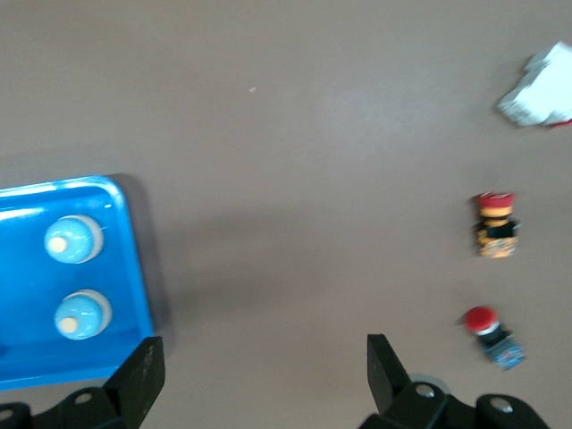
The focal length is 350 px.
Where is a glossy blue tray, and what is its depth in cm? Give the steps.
Position in the image: (37, 357)
Endpoints: (54, 181), (78, 379)
Apparent size = √((78 - 54)² + (379 - 181)²) = 199 px
Actual size ≈ 26.3 cm
Distance from the camera = focal length · actual size / apparent size = 350 · 26.3 / 199 = 46.3 cm
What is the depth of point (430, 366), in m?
0.472
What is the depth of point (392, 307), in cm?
46.1
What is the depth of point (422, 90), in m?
0.422
